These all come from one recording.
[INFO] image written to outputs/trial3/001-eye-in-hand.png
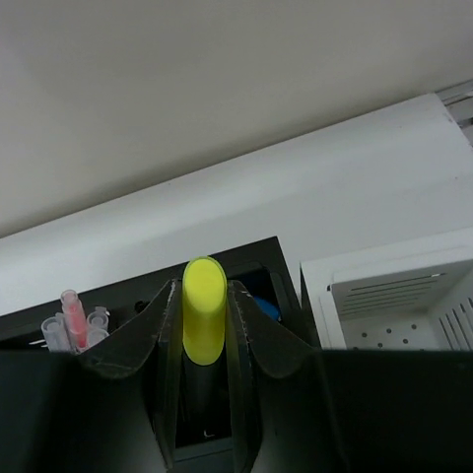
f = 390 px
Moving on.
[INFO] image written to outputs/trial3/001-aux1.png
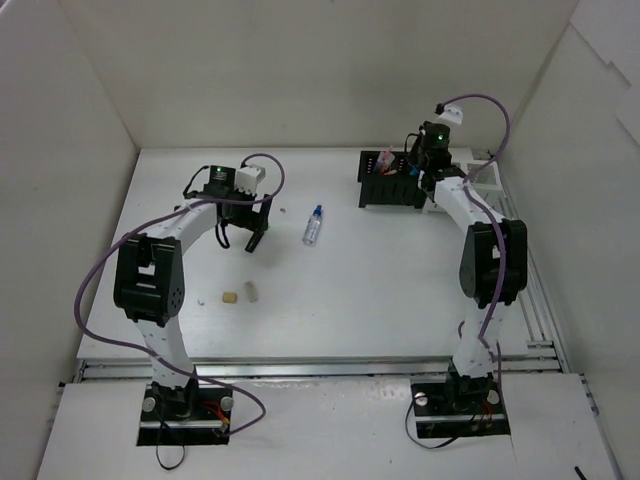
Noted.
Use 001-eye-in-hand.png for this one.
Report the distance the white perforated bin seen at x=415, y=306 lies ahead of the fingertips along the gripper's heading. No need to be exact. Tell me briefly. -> 6 centimeters forward.
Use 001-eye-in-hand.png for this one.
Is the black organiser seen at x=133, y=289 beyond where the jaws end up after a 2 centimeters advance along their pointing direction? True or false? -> true
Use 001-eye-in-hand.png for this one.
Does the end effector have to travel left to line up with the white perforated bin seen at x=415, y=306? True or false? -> false
